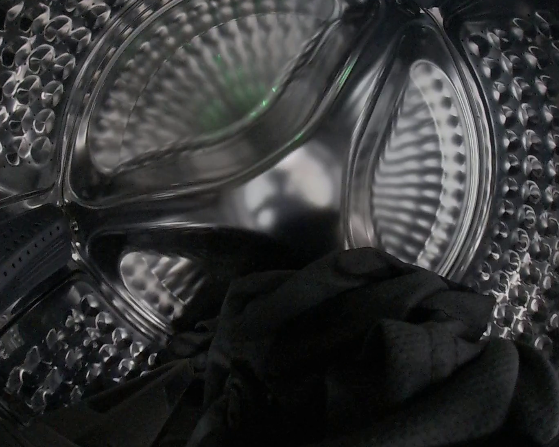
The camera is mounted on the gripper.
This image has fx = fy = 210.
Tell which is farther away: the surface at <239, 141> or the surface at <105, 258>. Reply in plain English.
The surface at <105, 258> is further away.
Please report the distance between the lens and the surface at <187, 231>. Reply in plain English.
The surface at <187, 231> sits about 177 mm away.
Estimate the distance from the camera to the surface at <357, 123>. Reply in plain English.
It's 159 mm away.
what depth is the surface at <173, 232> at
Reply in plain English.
The camera is 180 mm from the surface at <173, 232>.
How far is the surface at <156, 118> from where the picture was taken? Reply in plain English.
That's 176 mm.
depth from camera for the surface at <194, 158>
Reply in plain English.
Approximately 164 mm.
